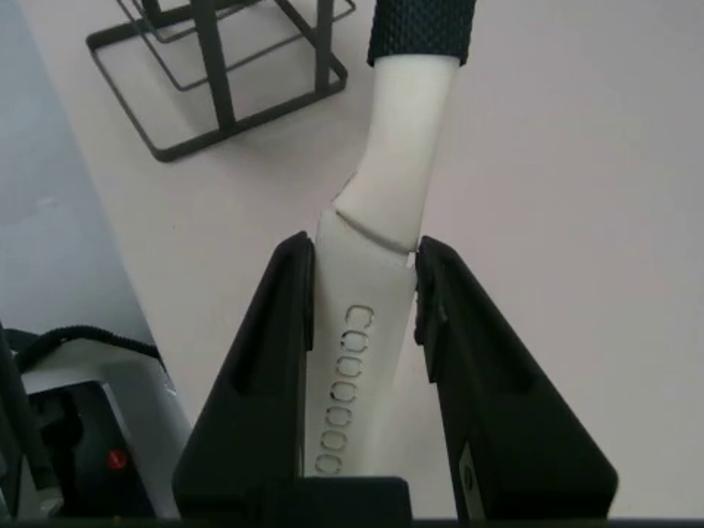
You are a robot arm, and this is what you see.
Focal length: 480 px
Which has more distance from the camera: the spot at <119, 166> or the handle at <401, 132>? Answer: spot at <119, 166>
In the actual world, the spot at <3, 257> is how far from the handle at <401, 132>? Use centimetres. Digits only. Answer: 120.5
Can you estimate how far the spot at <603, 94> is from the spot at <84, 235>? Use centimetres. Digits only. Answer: 104.2
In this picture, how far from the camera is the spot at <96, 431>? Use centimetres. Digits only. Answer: 69.5
